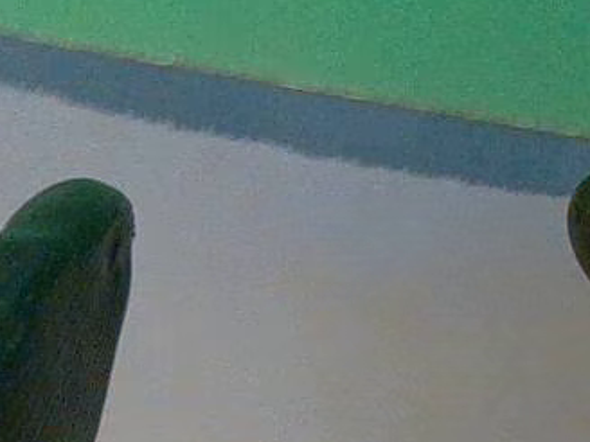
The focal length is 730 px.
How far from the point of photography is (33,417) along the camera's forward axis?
69mm

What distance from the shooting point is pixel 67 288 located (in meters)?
0.078

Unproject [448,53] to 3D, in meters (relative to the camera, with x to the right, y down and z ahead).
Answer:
(0.042, -0.046, 0.193)

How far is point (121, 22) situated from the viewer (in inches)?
8.11

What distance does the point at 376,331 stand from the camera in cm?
29.9

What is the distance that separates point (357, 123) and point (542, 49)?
0.196ft

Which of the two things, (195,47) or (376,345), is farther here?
(376,345)

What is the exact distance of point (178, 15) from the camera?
0.200 meters

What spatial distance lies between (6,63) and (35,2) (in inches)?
1.21

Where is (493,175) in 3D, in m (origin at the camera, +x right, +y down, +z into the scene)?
(0.063, -0.015, 0.225)

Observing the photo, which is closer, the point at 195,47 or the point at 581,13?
the point at 581,13

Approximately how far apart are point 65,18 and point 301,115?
7.5 cm

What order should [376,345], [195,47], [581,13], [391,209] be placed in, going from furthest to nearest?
[376,345] → [391,209] → [195,47] → [581,13]

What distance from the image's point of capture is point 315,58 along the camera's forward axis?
0.664ft

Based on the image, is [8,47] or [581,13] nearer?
[581,13]

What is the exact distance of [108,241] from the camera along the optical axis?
0.091 meters

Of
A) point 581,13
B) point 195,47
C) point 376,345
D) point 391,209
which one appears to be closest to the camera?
point 581,13

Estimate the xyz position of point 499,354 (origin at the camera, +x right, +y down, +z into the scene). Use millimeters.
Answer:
(82, 53, 292)

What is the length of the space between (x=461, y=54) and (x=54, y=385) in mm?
151

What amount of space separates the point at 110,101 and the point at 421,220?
110 mm

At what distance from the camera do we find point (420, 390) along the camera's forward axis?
12.82 inches

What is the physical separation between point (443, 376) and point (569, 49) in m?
0.170

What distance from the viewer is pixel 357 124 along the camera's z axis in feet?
0.725
